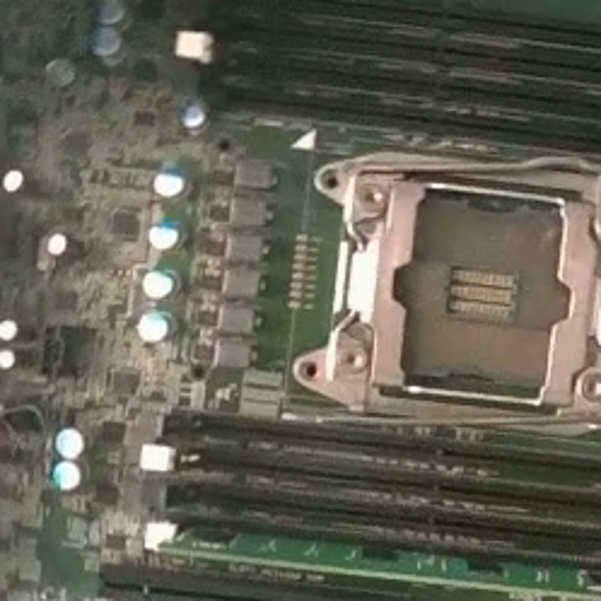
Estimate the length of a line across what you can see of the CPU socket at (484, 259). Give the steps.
Actual span ~ 7.6 cm
Opposite edges: (467, 422), (495, 165)
Span in pixels = sqrt((495 - 467)**2 + (422 - 165)**2) = 259 px
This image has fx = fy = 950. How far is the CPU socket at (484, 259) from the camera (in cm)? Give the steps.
Depth = focal length * actual span / span in pixels = 950 * 7.6 / 259 = 27.9 cm
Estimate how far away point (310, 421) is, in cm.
28.2
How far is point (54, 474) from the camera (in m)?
0.275
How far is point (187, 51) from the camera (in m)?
0.262
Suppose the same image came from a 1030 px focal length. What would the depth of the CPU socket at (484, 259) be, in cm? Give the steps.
Depth = focal length * actual span / span in pixels = 1030 * 7.6 / 259 = 30.2 cm
